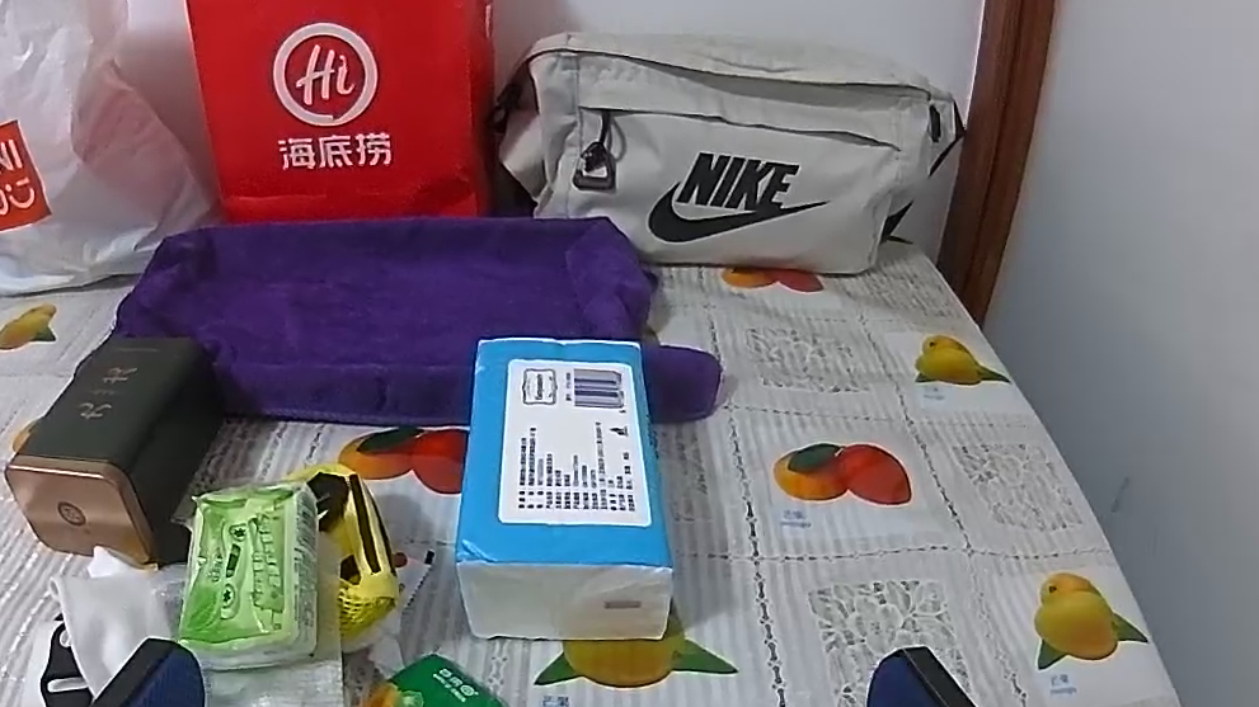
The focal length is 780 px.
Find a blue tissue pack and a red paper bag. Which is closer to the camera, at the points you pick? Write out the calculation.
Blue tissue pack: at (559, 509), depth: about 32.7 cm
Red paper bag: at (341, 45), depth: about 53.0 cm
Depths: 32.7 < 53.0
Answer: blue tissue pack
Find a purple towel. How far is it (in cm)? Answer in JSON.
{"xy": [341, 320], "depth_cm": 54.5}
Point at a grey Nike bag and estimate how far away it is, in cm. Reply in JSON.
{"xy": [714, 147], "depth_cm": 56.0}
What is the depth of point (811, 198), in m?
0.573
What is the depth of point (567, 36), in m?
0.550
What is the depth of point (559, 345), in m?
0.417
